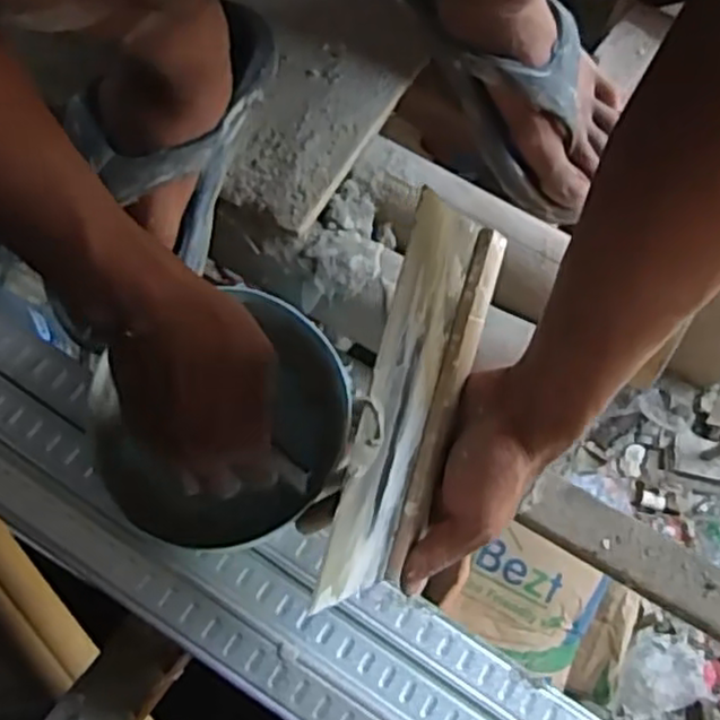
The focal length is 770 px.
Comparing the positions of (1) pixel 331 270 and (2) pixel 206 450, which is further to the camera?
(1) pixel 331 270

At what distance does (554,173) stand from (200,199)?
0.856 feet

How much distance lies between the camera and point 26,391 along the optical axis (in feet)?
1.707

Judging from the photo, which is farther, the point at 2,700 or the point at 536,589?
the point at 2,700

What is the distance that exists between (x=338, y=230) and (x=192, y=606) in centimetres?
27.0

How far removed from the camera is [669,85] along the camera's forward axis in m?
0.301

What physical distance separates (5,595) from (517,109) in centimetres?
58.5

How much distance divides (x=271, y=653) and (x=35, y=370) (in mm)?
248

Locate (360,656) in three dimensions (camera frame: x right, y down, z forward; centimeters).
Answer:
(0.0, 18.9, 49.0)

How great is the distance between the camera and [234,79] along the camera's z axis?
20.82 inches

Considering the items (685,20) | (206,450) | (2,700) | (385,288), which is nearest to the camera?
(685,20)

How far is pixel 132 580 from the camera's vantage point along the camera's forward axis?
0.460 metres

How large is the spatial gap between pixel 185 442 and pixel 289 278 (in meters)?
0.186

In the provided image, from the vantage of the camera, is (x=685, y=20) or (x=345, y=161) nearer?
(x=685, y=20)

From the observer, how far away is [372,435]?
34.2 centimetres

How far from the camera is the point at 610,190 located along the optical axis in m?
0.334

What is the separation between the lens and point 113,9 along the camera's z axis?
12.36 inches

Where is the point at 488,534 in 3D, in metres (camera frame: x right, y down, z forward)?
(0.068, 0.092, 0.404)

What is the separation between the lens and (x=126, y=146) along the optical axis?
484mm

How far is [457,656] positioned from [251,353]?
0.245 meters

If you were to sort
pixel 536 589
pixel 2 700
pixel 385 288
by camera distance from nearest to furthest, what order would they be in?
pixel 385 288 < pixel 536 589 < pixel 2 700

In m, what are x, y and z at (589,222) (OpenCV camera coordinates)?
(0.105, -0.063, 0.350)

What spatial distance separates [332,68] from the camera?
1.915ft
